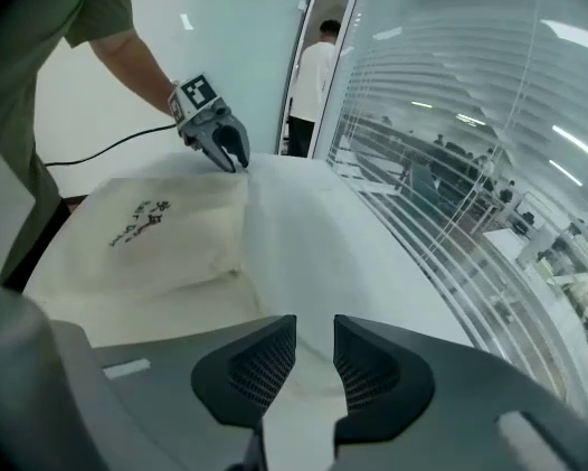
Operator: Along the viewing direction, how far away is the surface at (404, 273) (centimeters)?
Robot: Approximately 23 cm.
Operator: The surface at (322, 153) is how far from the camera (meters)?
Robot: Looks like 0.60 m.
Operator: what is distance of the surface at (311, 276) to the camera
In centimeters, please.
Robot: About 21 cm from the camera.
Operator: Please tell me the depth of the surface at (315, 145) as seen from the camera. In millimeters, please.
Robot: It's about 614 mm away.
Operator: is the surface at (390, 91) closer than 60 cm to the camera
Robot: Yes.
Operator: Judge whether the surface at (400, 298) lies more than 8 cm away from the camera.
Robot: Yes.
